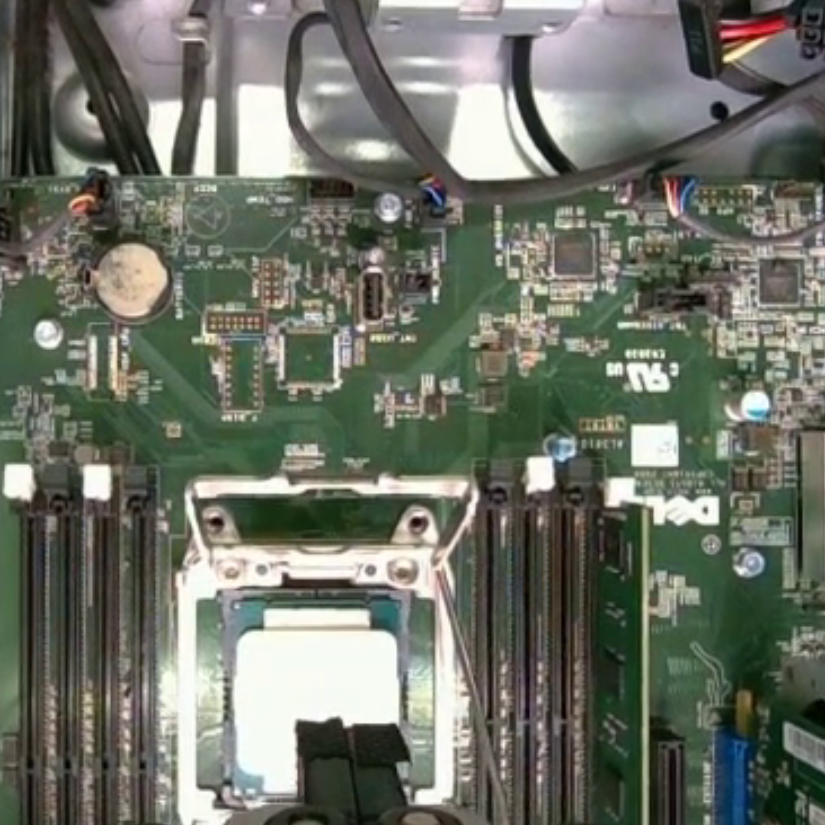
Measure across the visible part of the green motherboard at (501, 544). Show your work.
True span ≈ 16.7 cm
Edges: (493, 812), (512, 208)
Apparent span = √((512 − 493)² + (812 − 208)²) = 604 px
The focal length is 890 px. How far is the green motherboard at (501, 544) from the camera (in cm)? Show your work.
Distance from the camera = focal length × true span ÷ apparent span = 890 × 16.7 ÷ 604 = 24.6 cm
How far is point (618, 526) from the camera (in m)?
0.23
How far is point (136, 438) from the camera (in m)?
0.25
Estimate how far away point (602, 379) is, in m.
0.25
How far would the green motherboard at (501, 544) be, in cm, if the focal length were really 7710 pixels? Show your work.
Distance from the camera = focal length × true span ÷ apparent span = 7710 × 16.7 ÷ 604 = 213.2 cm
